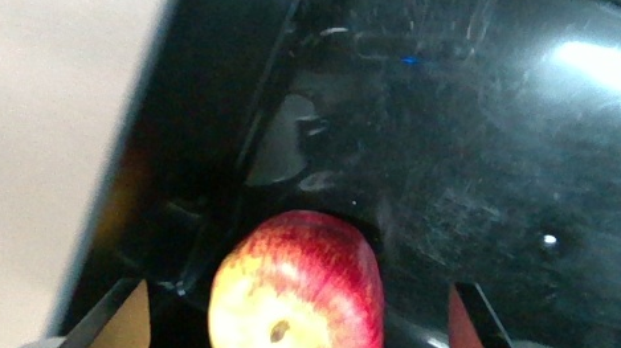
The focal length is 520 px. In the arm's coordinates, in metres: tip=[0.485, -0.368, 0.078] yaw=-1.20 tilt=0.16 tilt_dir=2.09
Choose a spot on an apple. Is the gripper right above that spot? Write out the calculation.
Apple: pixel (295, 297)
Spot straight below the gripper: (311, 283)
Gap right in the image ≈ -0.005 m
Gap up in the image ≈ -0.005 m
Image right, in the arm's axes = (cos(yaw), sin(yaw)) = (cos(-1.20), sin(-1.20)) = (0.362, -0.932)
Image up, in the arm's axes = (-sin(yaw), cos(yaw)) = (0.932, 0.362)
Move = gap right * image right + gap up * image up = -0.005 * (0.362, -0.932) + (-0.005) * (0.932, 0.362) = (-0.006, 0.003) m
Goal = tip + move = (0.485, -0.368) + (-0.006, 0.003) = (0.479, -0.365) m
Length of the move = sqrt((-0.006)^2 + 0.003^2) = 0.007 m
Lined up (within 0.02 m)? 0.007 < 0.02, so yes
